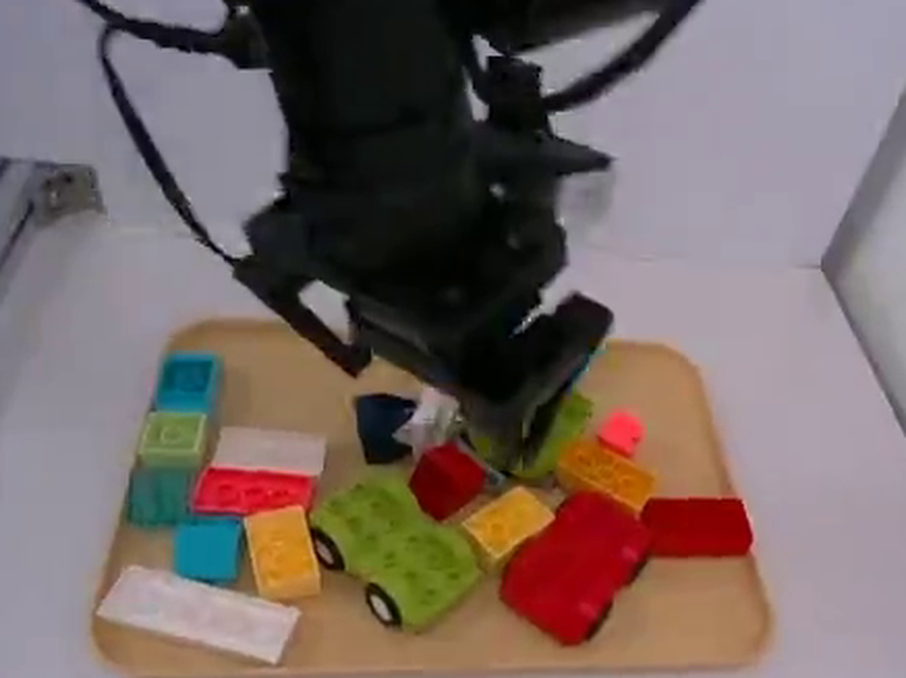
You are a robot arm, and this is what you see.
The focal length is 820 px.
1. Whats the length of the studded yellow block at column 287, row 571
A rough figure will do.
5 cm
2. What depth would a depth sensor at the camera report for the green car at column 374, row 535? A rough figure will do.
46 cm
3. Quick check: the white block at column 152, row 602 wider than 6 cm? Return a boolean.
False
